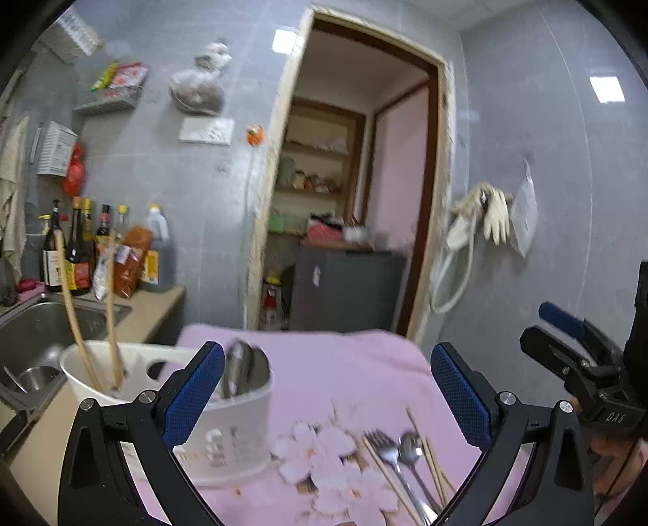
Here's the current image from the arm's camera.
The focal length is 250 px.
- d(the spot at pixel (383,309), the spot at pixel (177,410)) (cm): 139
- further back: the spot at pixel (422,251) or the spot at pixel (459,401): spot at pixel (422,251)
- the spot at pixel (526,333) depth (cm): 12
